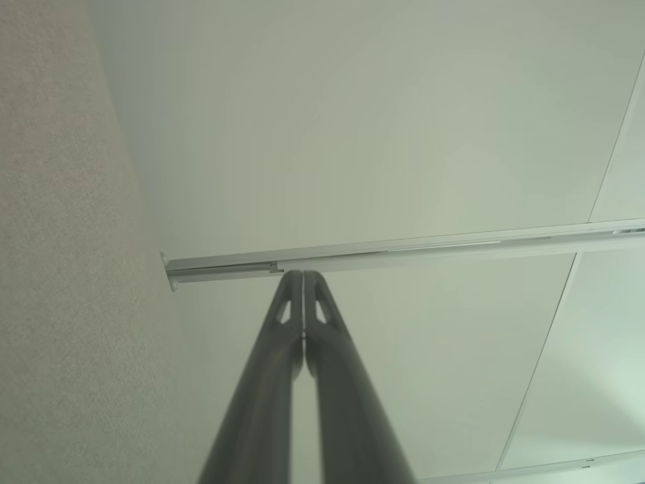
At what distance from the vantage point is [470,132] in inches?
24.53

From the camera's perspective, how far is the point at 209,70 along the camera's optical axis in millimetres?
538

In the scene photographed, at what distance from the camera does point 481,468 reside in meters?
1.206

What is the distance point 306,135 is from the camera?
23.79 inches

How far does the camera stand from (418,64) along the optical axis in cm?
56.2

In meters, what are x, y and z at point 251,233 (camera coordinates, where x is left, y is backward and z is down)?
(0.151, -0.694, -0.018)

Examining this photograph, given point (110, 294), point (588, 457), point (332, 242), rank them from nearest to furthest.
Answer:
point (110, 294) → point (332, 242) → point (588, 457)

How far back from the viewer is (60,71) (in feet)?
0.757

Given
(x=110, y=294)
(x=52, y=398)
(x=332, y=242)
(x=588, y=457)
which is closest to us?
(x=52, y=398)

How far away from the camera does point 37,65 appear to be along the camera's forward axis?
0.673 feet

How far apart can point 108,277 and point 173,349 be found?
16.7 cm

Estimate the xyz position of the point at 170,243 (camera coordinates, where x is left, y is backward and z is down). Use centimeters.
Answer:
(32.2, -68.6, 0.4)

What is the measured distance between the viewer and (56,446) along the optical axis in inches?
7.59

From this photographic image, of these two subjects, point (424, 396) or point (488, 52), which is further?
point (424, 396)

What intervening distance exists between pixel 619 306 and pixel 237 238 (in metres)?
0.987

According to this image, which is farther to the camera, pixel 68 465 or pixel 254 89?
pixel 254 89

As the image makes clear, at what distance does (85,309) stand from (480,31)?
67.0cm

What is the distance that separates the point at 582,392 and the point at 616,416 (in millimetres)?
242

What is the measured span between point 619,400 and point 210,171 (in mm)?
1430

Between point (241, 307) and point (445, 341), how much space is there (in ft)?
1.760

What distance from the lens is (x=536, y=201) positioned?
703 millimetres

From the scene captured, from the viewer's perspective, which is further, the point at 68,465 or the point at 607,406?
the point at 607,406

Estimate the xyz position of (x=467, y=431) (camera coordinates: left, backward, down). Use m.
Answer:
(-0.466, -1.095, 0.612)
